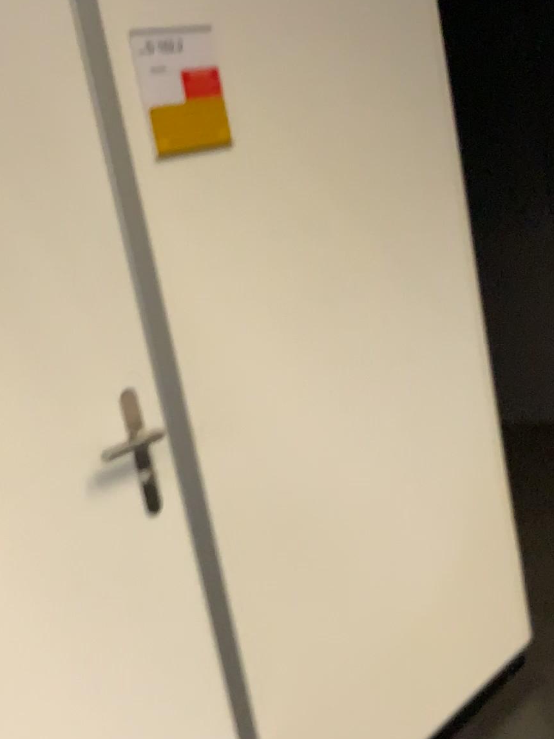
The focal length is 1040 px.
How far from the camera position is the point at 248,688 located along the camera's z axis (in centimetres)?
201

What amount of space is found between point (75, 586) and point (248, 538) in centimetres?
43

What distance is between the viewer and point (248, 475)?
2.03 meters

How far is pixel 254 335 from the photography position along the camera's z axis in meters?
2.05

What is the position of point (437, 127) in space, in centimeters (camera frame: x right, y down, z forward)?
(39, -58, 260)

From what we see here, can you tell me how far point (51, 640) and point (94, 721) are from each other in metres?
0.18

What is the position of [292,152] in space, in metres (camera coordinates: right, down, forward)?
(0.03, -0.44, 2.17)

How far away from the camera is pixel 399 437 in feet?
8.00

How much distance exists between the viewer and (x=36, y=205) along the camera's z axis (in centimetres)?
167

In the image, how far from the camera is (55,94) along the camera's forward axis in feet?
5.59

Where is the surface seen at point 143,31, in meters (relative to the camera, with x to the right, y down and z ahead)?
(-0.24, -0.59, 1.85)

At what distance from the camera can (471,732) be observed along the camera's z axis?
2590 millimetres

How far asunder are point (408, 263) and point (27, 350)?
112cm

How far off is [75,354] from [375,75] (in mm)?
1087

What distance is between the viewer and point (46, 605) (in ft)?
5.42

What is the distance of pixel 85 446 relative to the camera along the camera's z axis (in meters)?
1.73

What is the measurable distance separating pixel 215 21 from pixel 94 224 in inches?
20.3
